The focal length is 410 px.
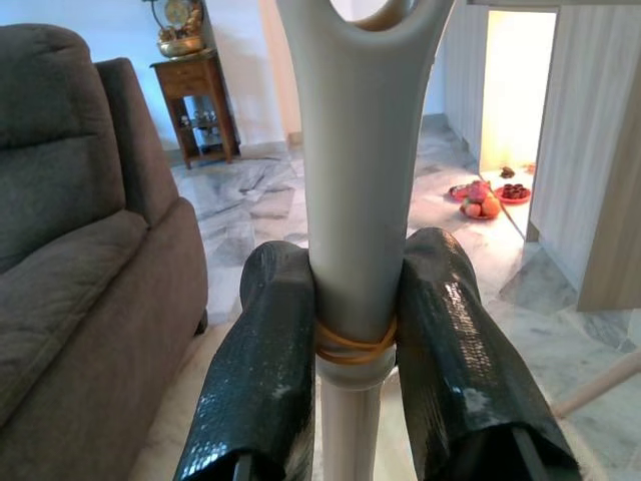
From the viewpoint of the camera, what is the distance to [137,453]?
34.65 inches

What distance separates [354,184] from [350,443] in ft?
0.279

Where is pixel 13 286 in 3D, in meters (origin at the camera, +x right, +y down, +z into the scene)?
(-0.571, 0.086, 0.747)

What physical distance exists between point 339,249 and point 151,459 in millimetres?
1127

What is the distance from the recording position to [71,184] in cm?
86.2

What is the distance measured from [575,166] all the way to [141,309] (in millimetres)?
1201

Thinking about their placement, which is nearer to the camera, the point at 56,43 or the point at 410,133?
the point at 410,133

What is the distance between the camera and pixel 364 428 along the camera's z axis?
11.6cm

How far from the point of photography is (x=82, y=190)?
87.1cm

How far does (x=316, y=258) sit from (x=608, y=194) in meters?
1.158

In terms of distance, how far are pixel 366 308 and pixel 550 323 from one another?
1301 millimetres

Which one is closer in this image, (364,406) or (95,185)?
(364,406)

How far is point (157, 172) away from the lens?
1.040 m

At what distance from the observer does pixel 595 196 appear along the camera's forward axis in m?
1.068

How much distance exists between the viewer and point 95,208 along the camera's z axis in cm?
88.9

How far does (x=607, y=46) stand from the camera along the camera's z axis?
967 mm

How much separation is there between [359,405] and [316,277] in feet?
0.139

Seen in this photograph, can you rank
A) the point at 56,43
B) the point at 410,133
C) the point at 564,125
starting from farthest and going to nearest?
the point at 564,125, the point at 56,43, the point at 410,133

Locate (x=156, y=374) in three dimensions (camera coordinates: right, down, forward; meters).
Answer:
(-0.385, 0.310, 0.935)

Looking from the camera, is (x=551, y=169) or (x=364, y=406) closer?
(x=364, y=406)

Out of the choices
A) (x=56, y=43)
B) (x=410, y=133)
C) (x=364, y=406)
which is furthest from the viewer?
(x=56, y=43)

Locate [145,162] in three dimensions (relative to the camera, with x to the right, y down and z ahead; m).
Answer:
(-0.438, -0.187, 0.999)

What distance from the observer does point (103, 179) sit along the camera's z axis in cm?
89.4
